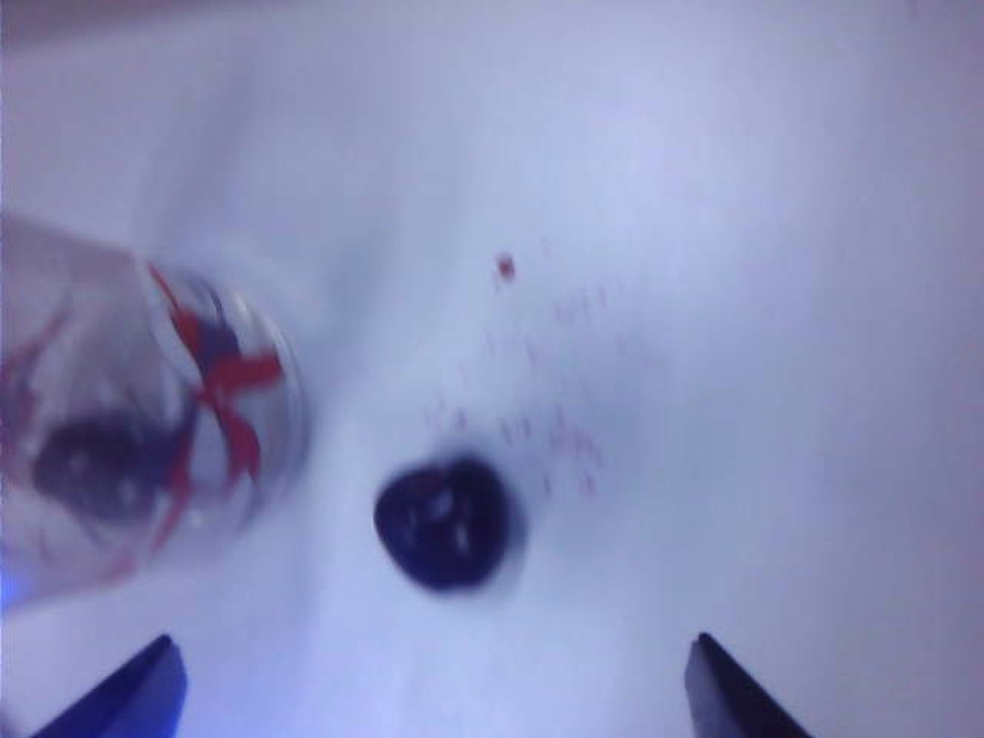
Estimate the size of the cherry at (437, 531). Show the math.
Physical size ≈ 2.9 cm
Endpoints: (394, 561), (504, 487)
Apparent size = √((504 - 394)² + (561 - 487)²) = 133 px
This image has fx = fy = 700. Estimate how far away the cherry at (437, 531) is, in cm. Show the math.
Depth = focal length · physical size / apparent size = 700 · 2.9 / 133 = 15.3 cm
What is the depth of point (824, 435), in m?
0.14
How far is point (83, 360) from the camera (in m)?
0.12
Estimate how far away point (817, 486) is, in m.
0.14
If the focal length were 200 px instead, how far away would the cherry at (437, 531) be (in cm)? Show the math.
Depth = focal length · physical size / apparent size = 200 · 2.9 / 133 = 4.4 cm
